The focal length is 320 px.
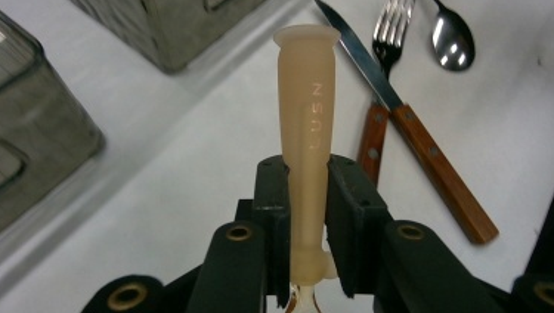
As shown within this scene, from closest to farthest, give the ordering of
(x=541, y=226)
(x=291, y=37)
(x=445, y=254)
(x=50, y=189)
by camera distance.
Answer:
1. (x=445, y=254)
2. (x=291, y=37)
3. (x=50, y=189)
4. (x=541, y=226)

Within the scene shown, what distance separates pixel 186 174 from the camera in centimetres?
18.6

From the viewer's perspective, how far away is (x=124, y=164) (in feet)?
0.60

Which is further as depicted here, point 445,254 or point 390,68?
point 390,68

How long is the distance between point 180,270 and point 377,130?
0.14 meters

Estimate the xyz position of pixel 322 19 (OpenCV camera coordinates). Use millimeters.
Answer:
(35, -106, 249)

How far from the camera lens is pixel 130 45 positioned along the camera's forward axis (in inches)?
8.33

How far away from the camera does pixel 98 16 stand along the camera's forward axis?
0.21m

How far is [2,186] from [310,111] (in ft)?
0.47

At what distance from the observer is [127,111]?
0.648 feet

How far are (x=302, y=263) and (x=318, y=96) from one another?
0.150ft

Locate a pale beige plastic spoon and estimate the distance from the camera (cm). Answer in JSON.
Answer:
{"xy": [306, 93], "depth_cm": 8.4}

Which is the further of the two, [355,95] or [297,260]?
[355,95]

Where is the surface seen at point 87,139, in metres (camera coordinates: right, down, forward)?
(-0.099, -0.009, 0.168)

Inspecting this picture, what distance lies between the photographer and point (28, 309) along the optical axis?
15.0cm

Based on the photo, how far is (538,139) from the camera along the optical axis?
0.23 meters

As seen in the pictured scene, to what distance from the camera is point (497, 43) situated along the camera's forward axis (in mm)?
264

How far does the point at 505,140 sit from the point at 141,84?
9.96 inches
